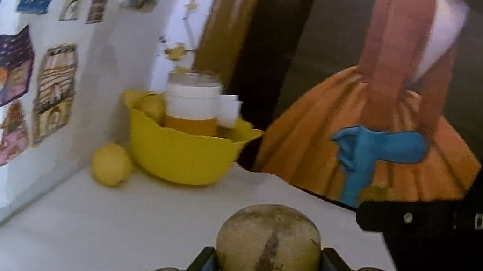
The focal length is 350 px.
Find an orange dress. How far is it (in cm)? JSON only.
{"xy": [370, 93], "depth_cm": 80.9}
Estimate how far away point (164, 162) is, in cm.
46.8
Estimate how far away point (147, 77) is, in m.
0.57
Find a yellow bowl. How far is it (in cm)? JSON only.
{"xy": [177, 157], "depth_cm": 46.2}
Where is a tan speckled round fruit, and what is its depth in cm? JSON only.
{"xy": [266, 245], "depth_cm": 14.1}
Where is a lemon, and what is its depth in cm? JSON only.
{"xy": [110, 163], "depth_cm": 41.8}
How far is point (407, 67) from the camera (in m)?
0.78
